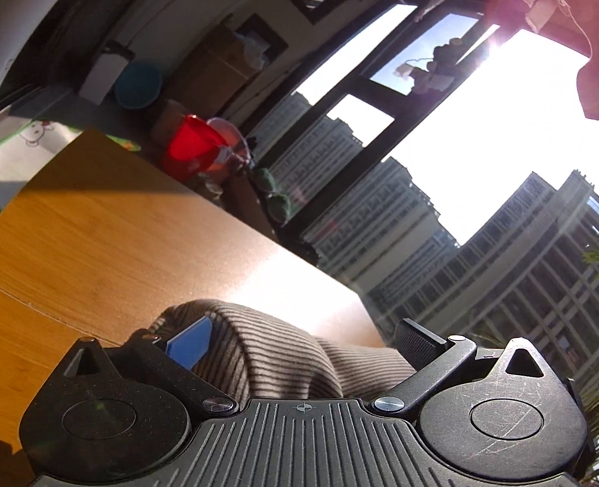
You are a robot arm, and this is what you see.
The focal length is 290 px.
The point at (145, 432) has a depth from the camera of 0.048 meters.
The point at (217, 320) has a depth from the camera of 0.136 meters.
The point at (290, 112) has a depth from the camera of 2.218 meters.
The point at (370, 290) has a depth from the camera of 1.389 meters.
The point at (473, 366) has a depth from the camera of 0.082 meters.
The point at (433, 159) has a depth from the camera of 1.319 meters.
